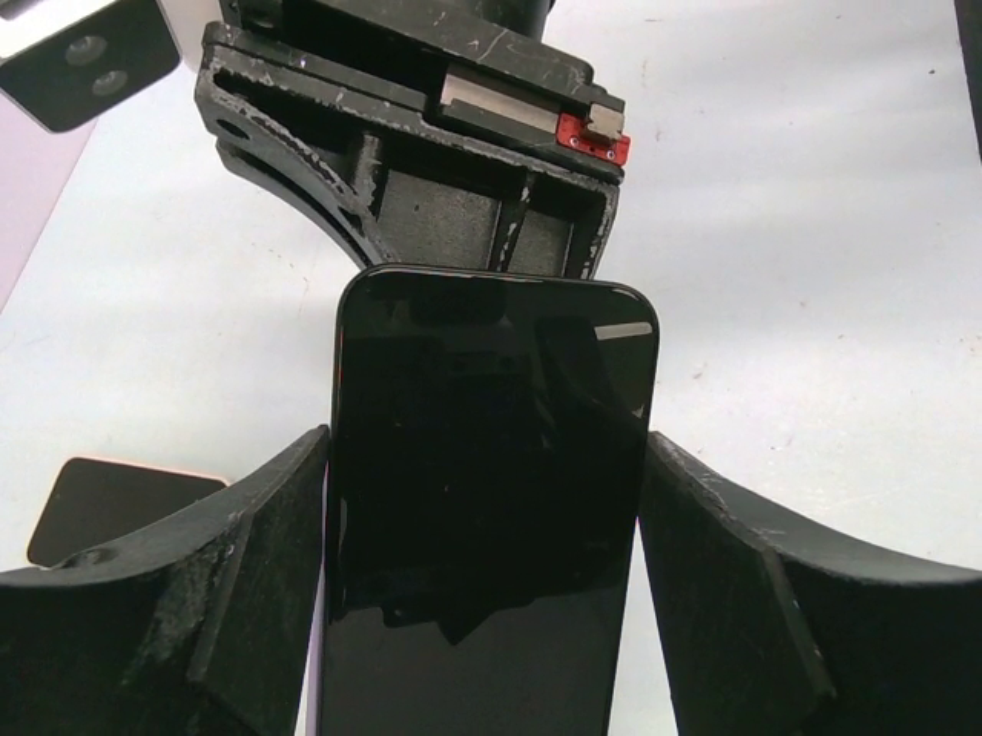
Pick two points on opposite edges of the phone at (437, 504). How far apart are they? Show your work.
Actual size: about 7.1 cm
Endpoints: (328, 498), (634, 517)
Size in pixels = sqrt((634 - 328)^2 + (517 - 498)^2) = 307 px
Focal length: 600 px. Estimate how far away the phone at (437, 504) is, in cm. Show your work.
Distance from the camera = focal length * actual size / size in pixels = 600 * 7.1 / 307 = 13.9 cm
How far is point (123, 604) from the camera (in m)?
0.062
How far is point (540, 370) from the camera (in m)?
0.135
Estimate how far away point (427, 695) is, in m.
0.138
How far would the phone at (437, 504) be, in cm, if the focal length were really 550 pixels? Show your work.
Distance from the camera = focal length * actual size / size in pixels = 550 * 7.1 / 307 = 12.7 cm
